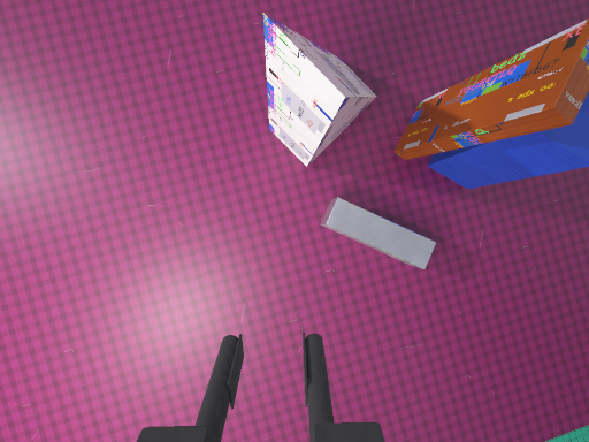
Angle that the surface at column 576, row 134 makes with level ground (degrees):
0°
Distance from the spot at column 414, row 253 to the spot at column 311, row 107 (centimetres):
19 cm
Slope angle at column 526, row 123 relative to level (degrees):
90°
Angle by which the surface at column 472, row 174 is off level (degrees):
90°
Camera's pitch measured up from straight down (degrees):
4°
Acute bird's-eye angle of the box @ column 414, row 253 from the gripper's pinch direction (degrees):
25°
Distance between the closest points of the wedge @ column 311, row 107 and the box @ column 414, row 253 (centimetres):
5 cm
